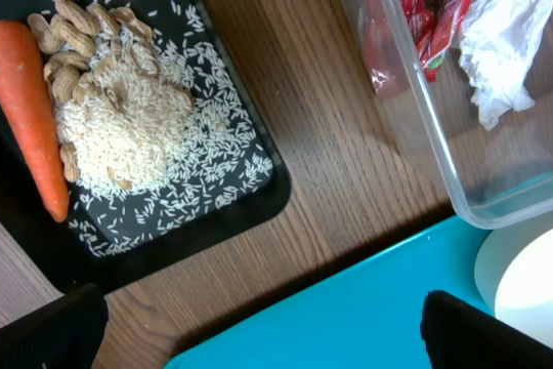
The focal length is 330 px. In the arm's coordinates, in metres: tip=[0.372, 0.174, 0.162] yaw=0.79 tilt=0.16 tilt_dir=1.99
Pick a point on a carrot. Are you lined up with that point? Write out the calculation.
Carrot: pixel (12, 62)
Where the gripper would land: (251, 164)
Error right in the image ≈ -0.144 m
Error up in the image ≈ 0.070 m
Image right, in the arm's axes = (cos(yaw), sin(yaw)) = (cos(0.79), sin(0.79)) = (0.704, 0.710)
Image up, in the arm's axes = (-sin(yaw), cos(yaw)) = (-0.710, 0.704)
Move = error right × image right + error up × image up = -0.144 × (0.704, 0.710) + 0.070 × (-0.710, 0.704) = (-0.151, -0.053) m
New position = tip + move = (0.372, 0.174) + (-0.151, -0.053) = (0.221, 0.121) m
Length of the move = √((-0.151)² + (-0.053)²) = 0.160 m
Lined up (within 0.02 m)? 0.160 ≥ 0.02, so no
